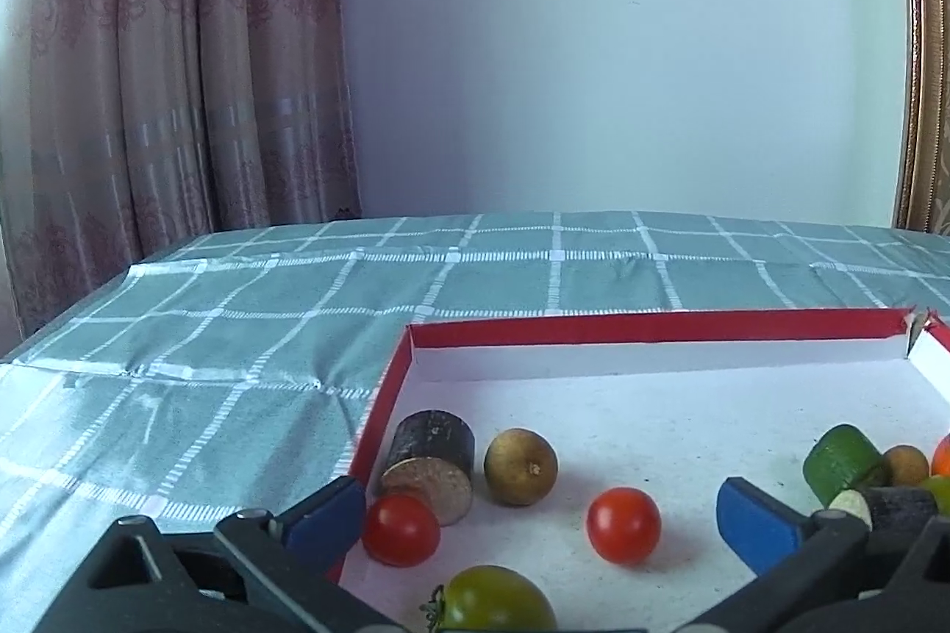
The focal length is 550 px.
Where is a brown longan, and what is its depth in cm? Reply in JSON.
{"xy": [521, 466], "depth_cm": 20.2}
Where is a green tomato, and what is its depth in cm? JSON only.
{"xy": [495, 598], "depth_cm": 14.1}
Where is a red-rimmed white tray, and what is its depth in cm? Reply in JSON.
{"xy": [654, 326], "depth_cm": 29.2}
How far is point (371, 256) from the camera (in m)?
0.47
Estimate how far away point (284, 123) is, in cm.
103.9
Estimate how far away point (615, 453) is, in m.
0.24
